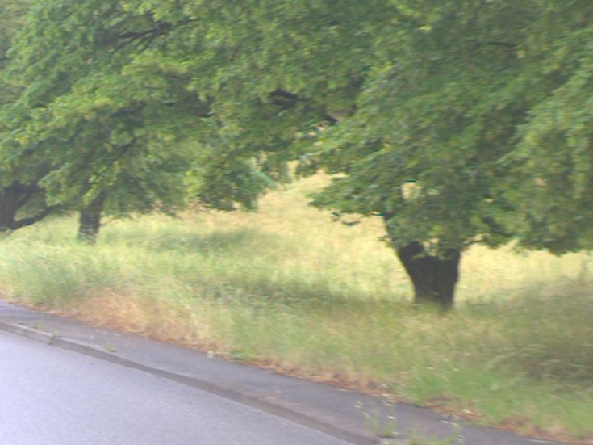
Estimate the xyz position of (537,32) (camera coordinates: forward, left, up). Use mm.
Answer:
(24999, -2172, 1696)

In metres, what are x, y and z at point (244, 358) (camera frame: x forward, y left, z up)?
(30.02, 0.56, -1.47)

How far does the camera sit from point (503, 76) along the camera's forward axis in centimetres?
2473

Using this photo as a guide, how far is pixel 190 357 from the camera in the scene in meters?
29.6

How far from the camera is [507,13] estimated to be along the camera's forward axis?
2523 cm

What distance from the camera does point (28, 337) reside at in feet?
111

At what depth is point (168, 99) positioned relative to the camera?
42.5 meters

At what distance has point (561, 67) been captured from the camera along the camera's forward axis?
956 inches

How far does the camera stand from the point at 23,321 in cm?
3636

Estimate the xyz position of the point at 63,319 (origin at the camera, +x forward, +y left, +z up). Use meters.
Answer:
(35.10, 2.97, -1.22)

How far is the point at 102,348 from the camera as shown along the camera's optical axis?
31.3 m

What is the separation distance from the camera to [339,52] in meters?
24.8

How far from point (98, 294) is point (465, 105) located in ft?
52.8
